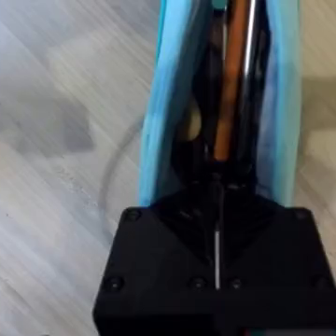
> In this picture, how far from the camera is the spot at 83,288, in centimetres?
30.1 cm
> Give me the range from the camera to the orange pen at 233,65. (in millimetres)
205 mm
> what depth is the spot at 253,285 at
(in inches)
4.9 in
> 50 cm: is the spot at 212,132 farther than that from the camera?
No
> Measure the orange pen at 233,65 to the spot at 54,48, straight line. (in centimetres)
13.9 cm
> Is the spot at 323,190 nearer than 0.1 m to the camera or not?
No
